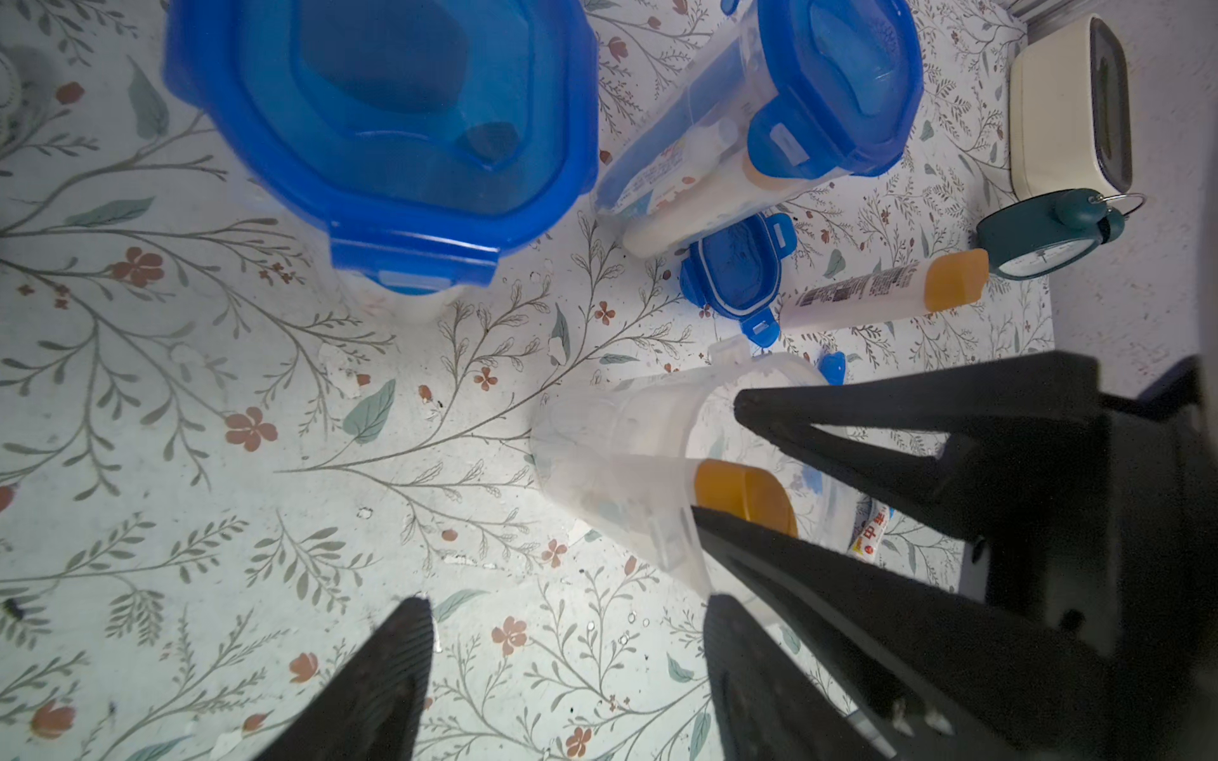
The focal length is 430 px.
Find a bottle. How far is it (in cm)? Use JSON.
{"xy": [941, 283], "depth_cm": 24.4}
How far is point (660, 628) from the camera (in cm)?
27.3
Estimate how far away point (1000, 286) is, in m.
0.47
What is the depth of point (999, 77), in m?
0.50
